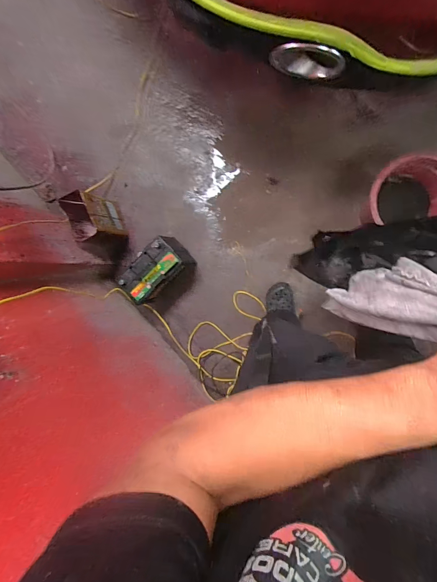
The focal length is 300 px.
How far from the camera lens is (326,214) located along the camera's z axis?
1.254 metres

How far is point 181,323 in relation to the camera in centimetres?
132.2

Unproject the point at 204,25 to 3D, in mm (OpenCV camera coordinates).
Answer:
(-51, -998, 1141)

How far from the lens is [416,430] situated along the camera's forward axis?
22.9cm

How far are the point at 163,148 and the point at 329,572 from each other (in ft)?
4.556

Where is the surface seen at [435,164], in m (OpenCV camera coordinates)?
(0.674, -0.394, 0.941)

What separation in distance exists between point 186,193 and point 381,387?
1.178 meters

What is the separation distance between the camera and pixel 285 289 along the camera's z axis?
121.8 cm

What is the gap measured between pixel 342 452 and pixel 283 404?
2.14 inches

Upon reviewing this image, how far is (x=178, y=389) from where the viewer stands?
1.208 meters

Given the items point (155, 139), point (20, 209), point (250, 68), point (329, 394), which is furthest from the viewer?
point (155, 139)

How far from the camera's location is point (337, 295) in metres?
0.478

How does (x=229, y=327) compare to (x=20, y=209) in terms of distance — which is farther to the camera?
(x=229, y=327)

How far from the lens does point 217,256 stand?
4.270 ft

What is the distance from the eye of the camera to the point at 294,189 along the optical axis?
4.033 ft

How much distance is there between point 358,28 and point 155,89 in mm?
796

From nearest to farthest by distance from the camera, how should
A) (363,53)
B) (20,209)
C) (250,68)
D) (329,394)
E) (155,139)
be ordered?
1. (329,394)
2. (363,53)
3. (20,209)
4. (250,68)
5. (155,139)

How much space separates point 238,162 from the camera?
125.0 cm

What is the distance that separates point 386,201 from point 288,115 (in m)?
0.489

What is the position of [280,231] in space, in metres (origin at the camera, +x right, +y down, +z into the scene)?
(0.259, -0.251, 1.268)

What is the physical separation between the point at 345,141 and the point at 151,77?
850 millimetres

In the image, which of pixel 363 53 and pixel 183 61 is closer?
pixel 363 53

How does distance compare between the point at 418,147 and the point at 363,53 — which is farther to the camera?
the point at 418,147
